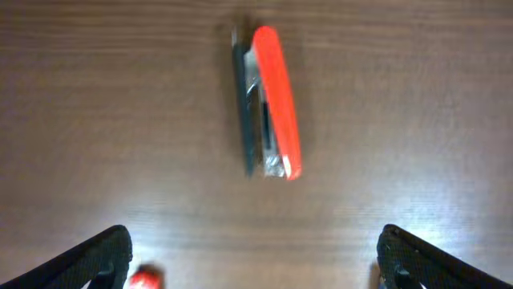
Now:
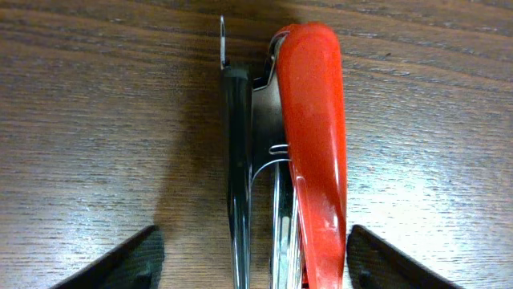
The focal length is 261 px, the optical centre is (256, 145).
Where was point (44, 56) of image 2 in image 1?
[174, 49]
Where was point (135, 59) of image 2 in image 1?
[208, 48]
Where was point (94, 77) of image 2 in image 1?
[192, 56]
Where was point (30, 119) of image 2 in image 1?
[165, 76]
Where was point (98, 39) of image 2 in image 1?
[194, 41]
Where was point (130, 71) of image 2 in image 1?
[205, 53]
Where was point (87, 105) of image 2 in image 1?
[188, 69]
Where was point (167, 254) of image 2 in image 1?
[219, 147]
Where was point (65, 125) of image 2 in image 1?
[178, 78]
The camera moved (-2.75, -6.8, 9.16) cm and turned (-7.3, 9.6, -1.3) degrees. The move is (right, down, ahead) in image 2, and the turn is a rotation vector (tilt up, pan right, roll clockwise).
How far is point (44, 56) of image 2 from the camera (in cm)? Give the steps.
In image 1: (174, 49)
Lens distortion: small
With the camera's turn undone = (174, 49) rotated by (7.3, -9.6, 1.3) degrees = (119, -2)
Shift in x = 119 - 44 = 75 px
Pixels from centre = 119 - 256 = -137 px
Depth = (focal length × move right - pixels from centre × move ahead) / shift = (261 × (-2.75) - (-137) × 9.16) / 75 = (-717.75 - (-1254.92)) / 75 = 537.17 / 75 = 7.2 cm
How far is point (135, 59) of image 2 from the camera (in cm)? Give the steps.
In image 1: (208, 48)
Lens distortion: small
With the camera's turn undone = (208, 48) rotated by (7.3, -9.6, 1.3) degrees = (159, 0)
Shift in y = 0 - 59 = -59 px
Pixels from centre = 0 - 145 = -145 px
Depth = (focal length × move down - pixels from centre × move ahead) / shift = (261 × (-6.8) - (-145) × 9.16) / (-59) = (-1774.8 - (-1328.2)) / (-59) = -446.6 / (-59) = 7.6 cm
